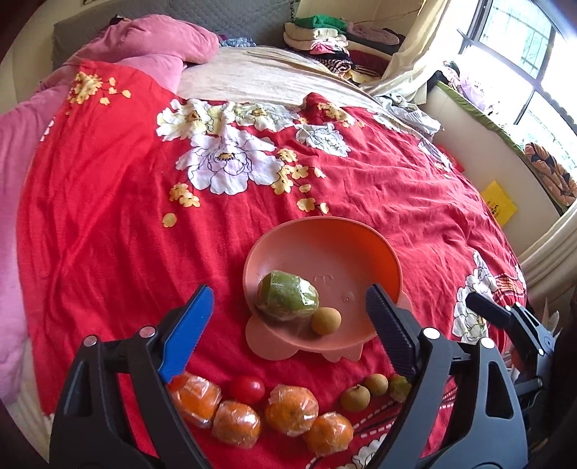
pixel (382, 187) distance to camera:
12 inches
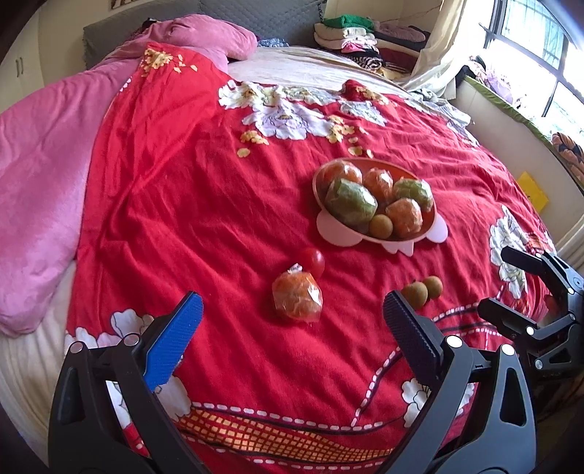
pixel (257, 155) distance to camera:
10 inches
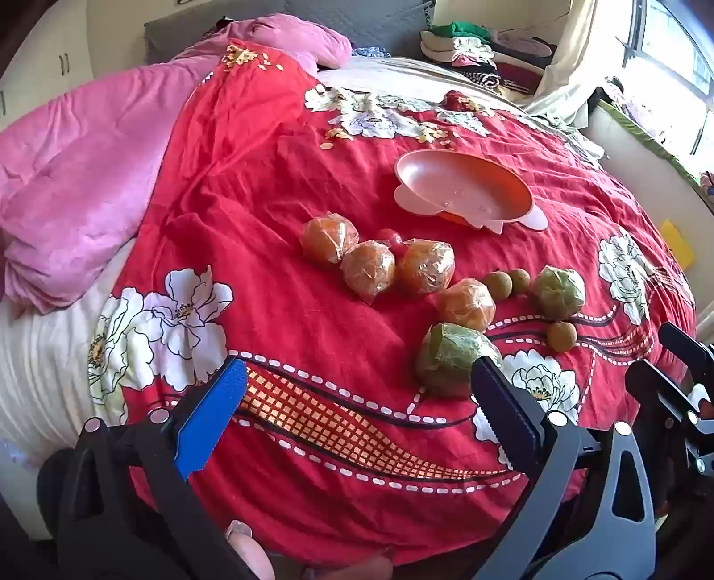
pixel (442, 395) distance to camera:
6 inches
